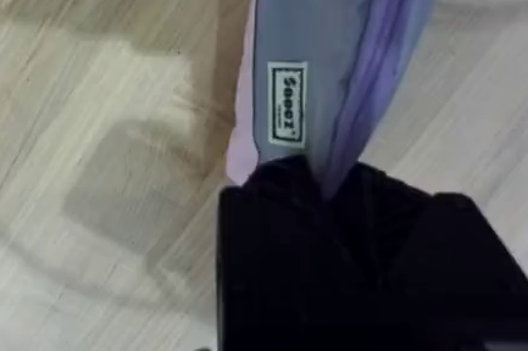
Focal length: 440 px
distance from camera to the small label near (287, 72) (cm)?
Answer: About 18.7 cm.
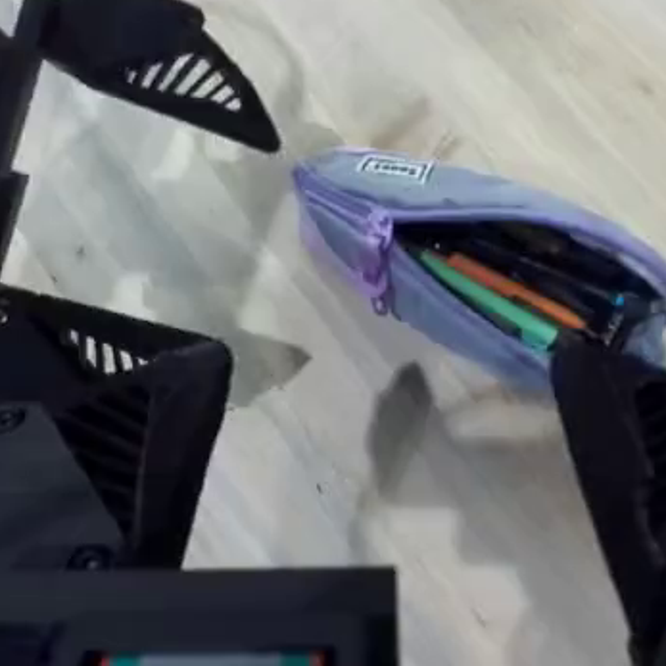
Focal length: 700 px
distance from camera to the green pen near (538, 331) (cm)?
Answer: About 37.0 cm.
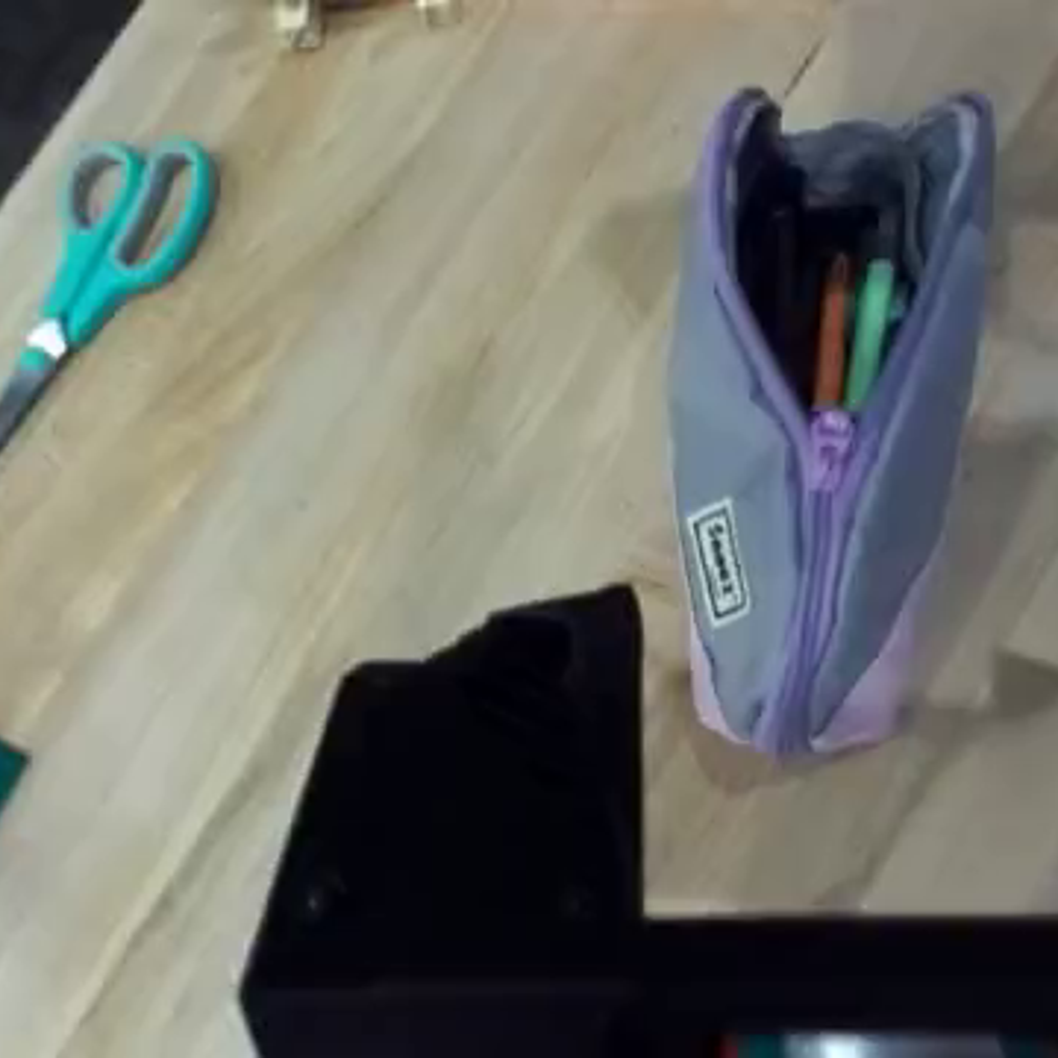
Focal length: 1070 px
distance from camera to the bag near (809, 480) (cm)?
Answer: About 31.1 cm.
